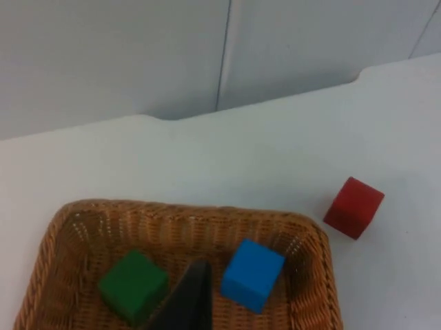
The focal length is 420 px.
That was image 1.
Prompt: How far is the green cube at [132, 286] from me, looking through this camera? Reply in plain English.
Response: About 40.4 cm.

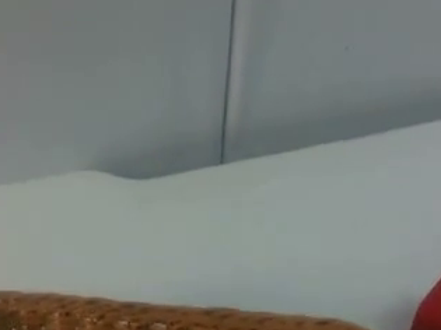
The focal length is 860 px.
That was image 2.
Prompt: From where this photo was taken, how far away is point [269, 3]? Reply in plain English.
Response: The depth is 71.6 cm.

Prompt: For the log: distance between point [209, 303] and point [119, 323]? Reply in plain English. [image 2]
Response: That's roughly 11.0 cm.

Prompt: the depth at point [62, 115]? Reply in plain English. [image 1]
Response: Estimated at 58.5 cm.

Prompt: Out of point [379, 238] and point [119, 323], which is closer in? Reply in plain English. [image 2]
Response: It looks like point [119, 323] is nearer.

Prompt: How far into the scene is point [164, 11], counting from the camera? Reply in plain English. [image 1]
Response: The depth is 52.3 cm.

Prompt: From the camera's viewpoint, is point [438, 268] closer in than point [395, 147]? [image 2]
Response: Yes.

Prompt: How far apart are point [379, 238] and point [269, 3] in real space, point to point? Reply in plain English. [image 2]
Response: About 21.1 cm apart.

